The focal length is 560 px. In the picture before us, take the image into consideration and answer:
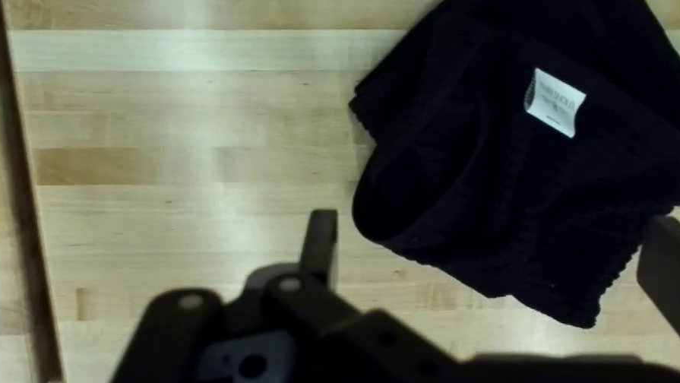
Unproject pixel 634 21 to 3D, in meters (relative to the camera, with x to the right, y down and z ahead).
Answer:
(0.191, -0.110, 0.343)

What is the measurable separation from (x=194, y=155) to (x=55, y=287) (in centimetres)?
14.9

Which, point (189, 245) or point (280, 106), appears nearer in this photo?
point (280, 106)

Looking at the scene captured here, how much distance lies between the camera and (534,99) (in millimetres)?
306

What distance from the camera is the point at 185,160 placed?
403 millimetres

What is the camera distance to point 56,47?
0.383 metres

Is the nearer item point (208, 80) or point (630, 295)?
point (208, 80)

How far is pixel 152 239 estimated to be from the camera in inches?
16.64

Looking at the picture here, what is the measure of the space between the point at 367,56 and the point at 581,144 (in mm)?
151

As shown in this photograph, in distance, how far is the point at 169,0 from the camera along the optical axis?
1.217ft

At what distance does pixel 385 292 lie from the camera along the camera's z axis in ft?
1.416

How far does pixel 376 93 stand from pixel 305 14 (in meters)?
0.072

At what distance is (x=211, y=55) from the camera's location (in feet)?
1.248

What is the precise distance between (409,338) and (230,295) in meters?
0.362

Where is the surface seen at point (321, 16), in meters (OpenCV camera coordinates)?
(-0.012, -0.116, 0.370)

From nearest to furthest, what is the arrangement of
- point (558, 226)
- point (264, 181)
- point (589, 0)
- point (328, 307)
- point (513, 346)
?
point (328, 307) → point (589, 0) → point (558, 226) → point (264, 181) → point (513, 346)

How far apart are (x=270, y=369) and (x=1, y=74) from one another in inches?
14.74

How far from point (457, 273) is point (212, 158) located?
19.0 cm

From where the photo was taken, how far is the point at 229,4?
0.370m

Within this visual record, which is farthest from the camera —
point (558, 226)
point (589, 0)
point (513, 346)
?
point (513, 346)

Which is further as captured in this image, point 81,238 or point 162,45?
point 81,238

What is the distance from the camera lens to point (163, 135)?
398 millimetres

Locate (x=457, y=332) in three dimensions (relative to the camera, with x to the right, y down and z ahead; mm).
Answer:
(94, 113, 442)
